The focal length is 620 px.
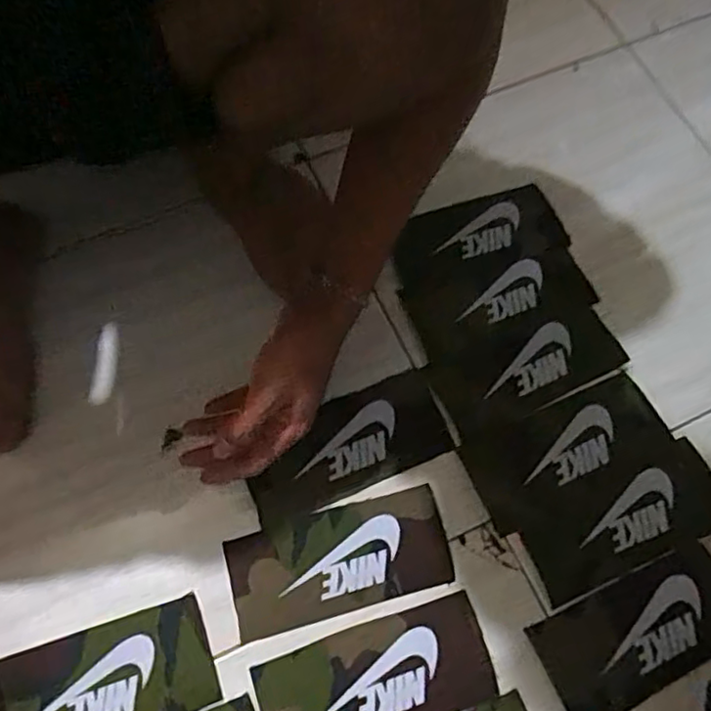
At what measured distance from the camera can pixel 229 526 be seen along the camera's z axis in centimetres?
51.5

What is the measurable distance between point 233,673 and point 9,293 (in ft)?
1.222

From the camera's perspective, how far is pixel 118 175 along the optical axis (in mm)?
606

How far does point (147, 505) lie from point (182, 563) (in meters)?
0.061

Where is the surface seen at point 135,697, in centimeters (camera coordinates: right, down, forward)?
(-16.5, 25.6, 47.0)

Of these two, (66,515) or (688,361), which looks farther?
(688,361)

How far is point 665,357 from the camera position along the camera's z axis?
0.704 metres

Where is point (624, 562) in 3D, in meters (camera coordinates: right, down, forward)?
(0.221, 0.170, 0.511)

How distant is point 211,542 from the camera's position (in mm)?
511

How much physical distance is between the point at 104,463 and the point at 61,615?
0.124m

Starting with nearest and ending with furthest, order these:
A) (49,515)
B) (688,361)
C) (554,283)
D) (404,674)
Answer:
(404,674)
(49,515)
(554,283)
(688,361)

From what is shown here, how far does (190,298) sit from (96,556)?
0.244 m

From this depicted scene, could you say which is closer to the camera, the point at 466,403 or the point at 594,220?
the point at 466,403

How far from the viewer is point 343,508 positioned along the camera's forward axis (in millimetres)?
521

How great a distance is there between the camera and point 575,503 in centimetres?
52.0

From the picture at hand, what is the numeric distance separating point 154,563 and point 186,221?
0.319m

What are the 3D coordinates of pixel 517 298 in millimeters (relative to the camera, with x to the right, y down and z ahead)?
(155, -54, 594)

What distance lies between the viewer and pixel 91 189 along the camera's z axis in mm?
600

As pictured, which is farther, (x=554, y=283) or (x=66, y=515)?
(x=554, y=283)

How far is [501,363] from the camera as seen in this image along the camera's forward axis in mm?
574

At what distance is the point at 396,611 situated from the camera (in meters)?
0.496

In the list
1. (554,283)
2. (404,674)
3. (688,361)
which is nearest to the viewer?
(404,674)

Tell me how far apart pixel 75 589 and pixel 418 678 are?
0.280 m
